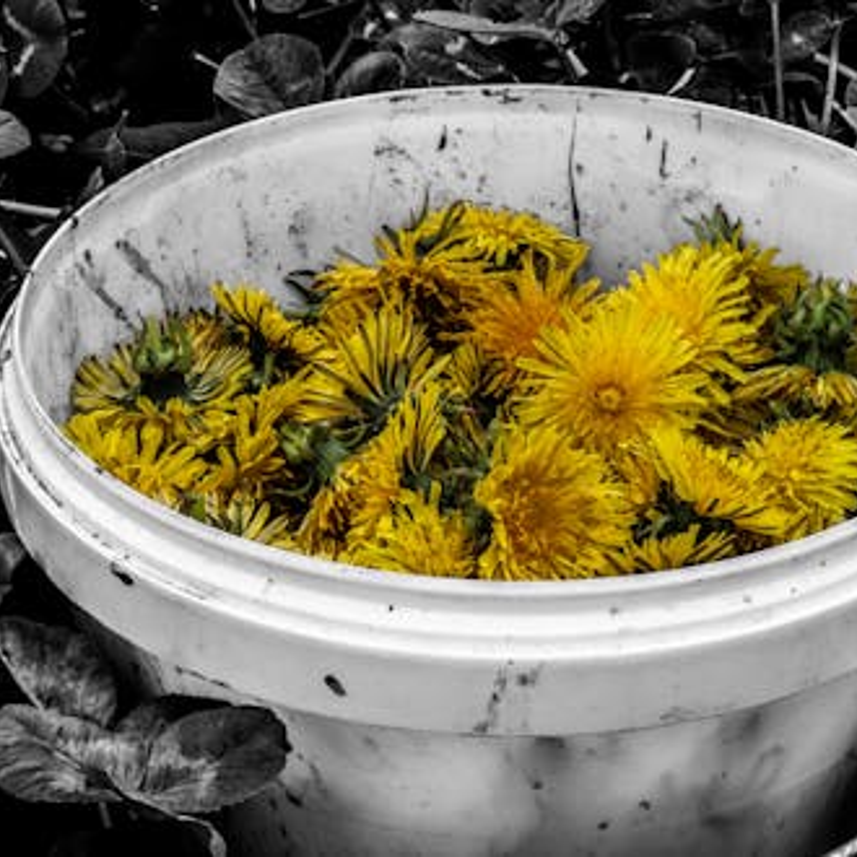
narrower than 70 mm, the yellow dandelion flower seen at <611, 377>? yes
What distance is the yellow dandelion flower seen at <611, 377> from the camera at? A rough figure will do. about 55 cm
